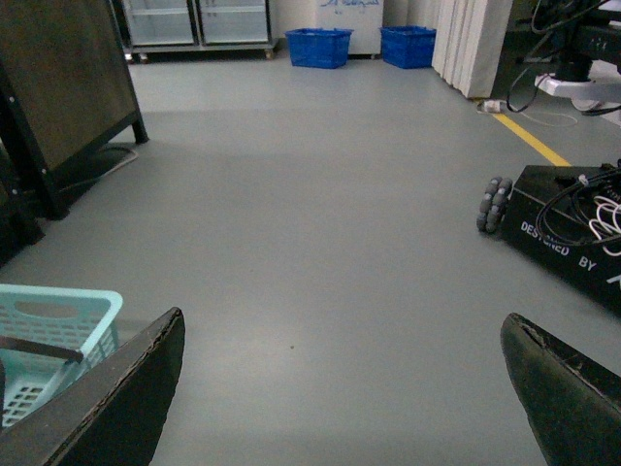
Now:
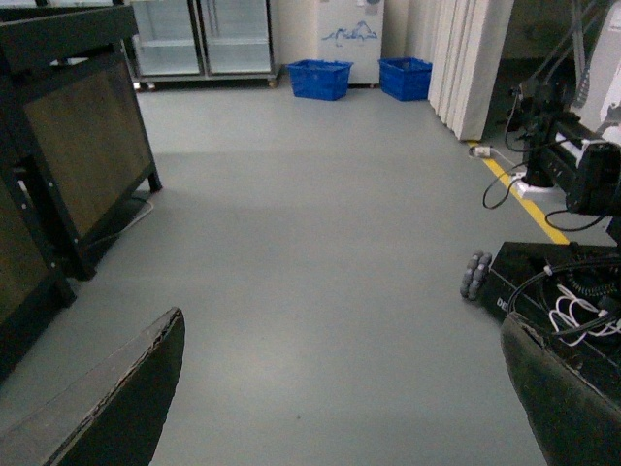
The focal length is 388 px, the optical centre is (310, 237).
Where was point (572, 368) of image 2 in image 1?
on the gripper
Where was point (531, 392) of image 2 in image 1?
on the gripper
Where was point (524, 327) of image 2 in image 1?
on the gripper
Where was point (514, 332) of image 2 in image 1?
on the gripper
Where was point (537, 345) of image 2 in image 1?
on the gripper
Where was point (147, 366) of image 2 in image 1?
on the gripper
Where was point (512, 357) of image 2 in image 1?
on the gripper
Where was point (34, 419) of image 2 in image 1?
on the gripper
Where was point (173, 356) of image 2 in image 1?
on the gripper
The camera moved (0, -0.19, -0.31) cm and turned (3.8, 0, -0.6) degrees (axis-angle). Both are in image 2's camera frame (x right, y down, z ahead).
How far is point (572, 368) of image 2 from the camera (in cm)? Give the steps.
Same point in image 1: it moves with the camera, so can't triangulate
Depth ≈ 7.5 cm
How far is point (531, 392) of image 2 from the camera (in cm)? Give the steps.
Same point in image 1: it moves with the camera, so can't triangulate
Depth ≈ 8.6 cm
